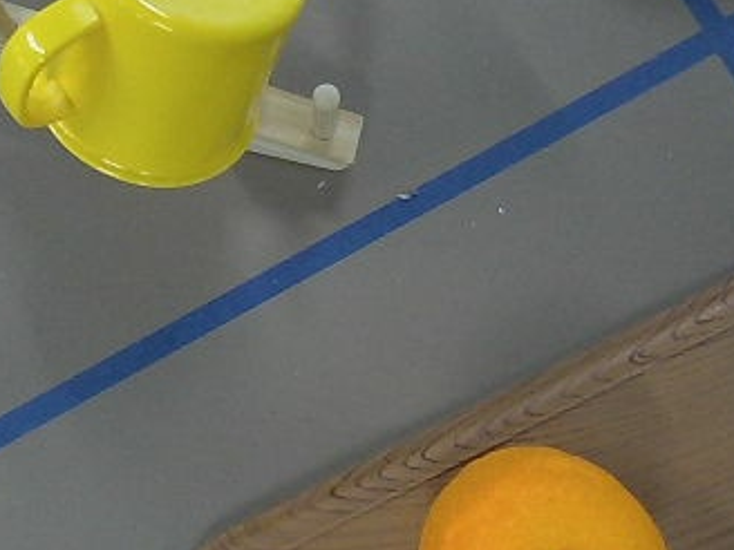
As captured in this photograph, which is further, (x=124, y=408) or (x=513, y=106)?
(x=513, y=106)

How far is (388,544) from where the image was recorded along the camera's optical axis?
0.360 metres

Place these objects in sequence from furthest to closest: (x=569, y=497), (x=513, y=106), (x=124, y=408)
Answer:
1. (x=513, y=106)
2. (x=124, y=408)
3. (x=569, y=497)

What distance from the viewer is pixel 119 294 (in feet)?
1.228

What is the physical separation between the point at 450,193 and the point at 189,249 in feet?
0.326

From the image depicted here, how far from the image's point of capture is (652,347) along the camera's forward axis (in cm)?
37.7

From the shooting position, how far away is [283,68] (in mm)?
391

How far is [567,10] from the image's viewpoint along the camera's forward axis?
1.325ft

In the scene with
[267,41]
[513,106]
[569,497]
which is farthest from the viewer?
[513,106]

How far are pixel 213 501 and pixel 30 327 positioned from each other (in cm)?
9.2

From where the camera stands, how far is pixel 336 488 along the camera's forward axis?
363 mm

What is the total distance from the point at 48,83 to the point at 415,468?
0.178 metres

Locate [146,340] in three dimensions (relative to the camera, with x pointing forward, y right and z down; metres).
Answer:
(0.373, -0.080, 0.024)

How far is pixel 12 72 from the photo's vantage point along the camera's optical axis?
10.93 inches

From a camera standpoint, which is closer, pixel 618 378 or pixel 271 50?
pixel 271 50

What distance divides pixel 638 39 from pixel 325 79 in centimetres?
12.0

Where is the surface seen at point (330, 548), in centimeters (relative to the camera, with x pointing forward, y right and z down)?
(35.8, -1.3, 9.4)

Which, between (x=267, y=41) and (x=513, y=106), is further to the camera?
(x=513, y=106)

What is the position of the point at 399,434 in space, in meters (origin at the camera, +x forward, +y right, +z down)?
(0.377, 0.011, 0.057)

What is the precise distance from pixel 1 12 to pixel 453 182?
6.76 inches

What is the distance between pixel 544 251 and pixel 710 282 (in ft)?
0.200

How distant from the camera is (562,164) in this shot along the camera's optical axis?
0.396 metres

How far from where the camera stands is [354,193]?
1.271 feet
